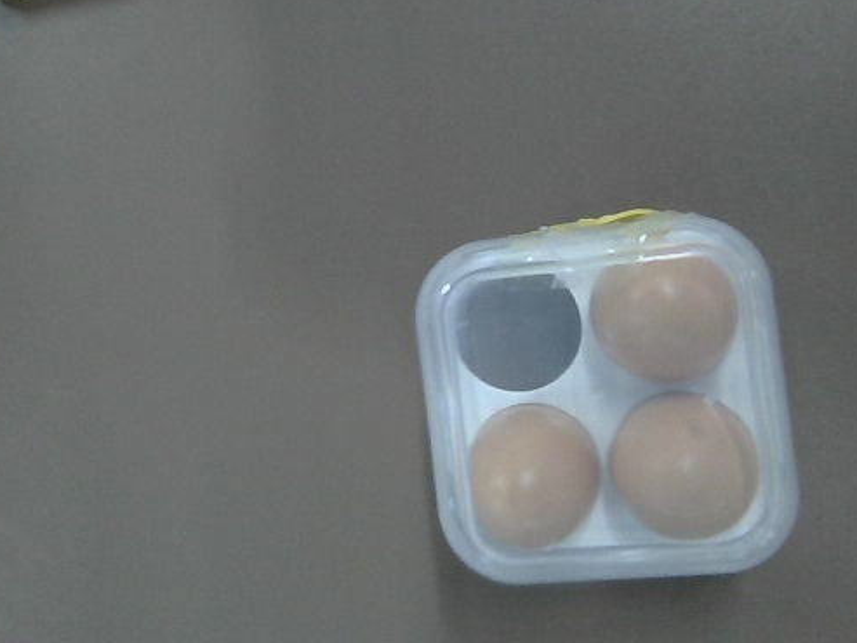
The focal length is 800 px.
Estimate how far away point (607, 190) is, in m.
0.284
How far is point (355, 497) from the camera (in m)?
0.311
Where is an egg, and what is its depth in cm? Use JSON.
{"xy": [536, 464], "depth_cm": 24.1}
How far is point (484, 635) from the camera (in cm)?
29.7
